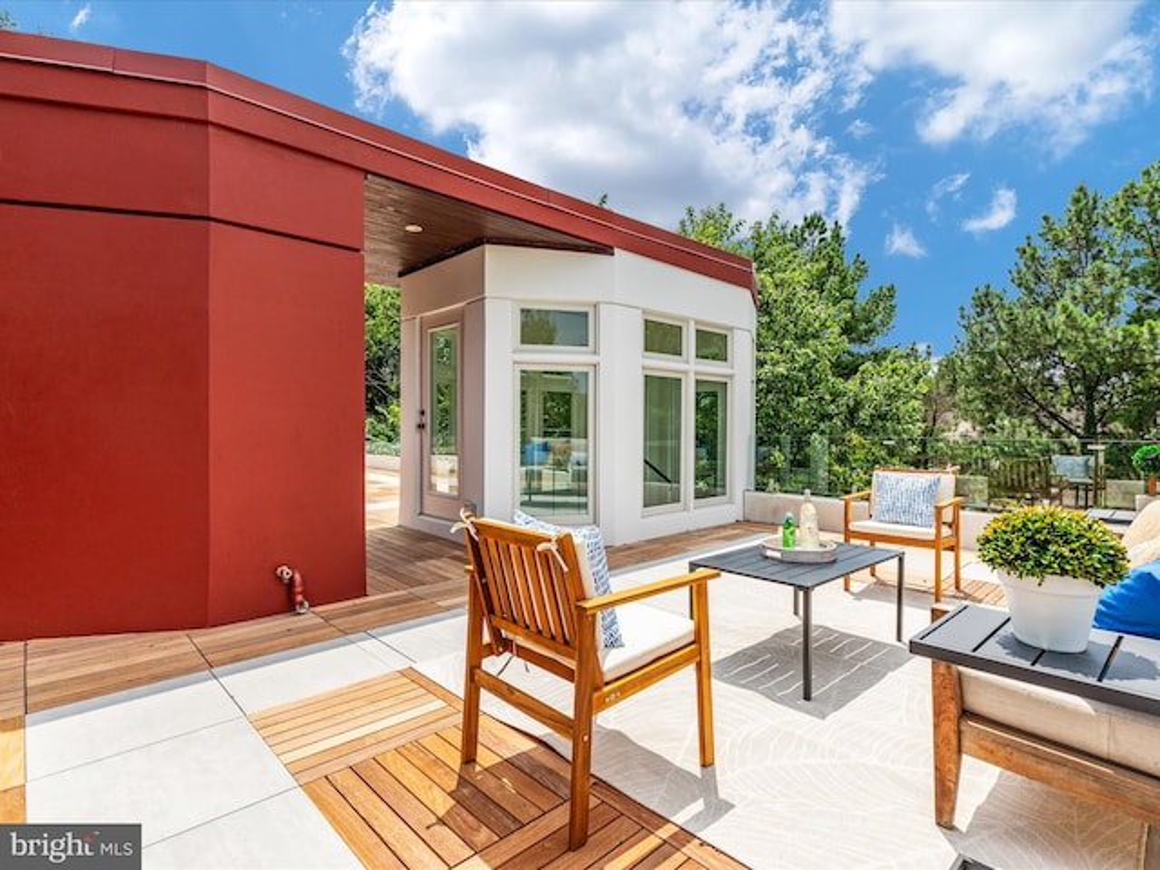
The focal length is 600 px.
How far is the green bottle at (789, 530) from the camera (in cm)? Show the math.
Endpoints: (788, 512), (788, 549)
Real size: about 20.3 cm
Size in the image = 549 - 512 = 37 px
Distance from the camera = focal length * real size / size in the image = 600 * 20.3 / 37 = 329.2 cm
